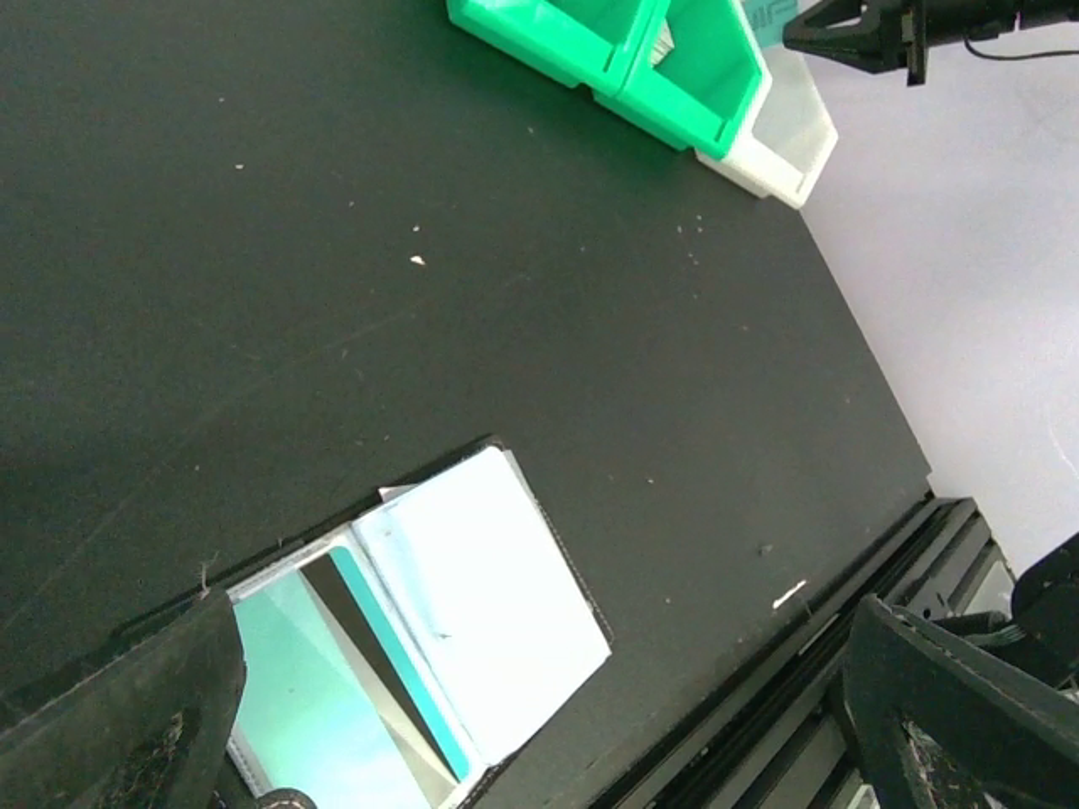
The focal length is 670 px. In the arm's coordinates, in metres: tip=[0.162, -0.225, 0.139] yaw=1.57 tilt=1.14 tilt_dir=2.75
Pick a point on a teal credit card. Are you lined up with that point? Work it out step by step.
Teal credit card: at (294, 683)
Spot straight below the gripper: (251, 717)
Error right in the image ≈ 0.010 m
Error up in the image ≈ 0.010 m
Image right, in the arm's axes = (cos(yaw), sin(yaw)) = (cos(1.57), sin(1.57)) = (0.001, 1.000)
Image up, in the arm's axes = (-sin(yaw), cos(yaw)) = (-1.000, 0.001)
Move = error right * image right + error up * image up = 0.010 * (0.001, 1.000) + 0.010 * (-1.000, 0.001) = (-0.010, 0.010) m
New position = tip + move = (0.162, -0.225) + (-0.010, 0.010) = (0.152, -0.215) m
Length of the move = sqrt((-0.010)^2 + 0.010^2) = 0.014 m
Lined up (within 0.02 m)? 0.014 < 0.02, so yes
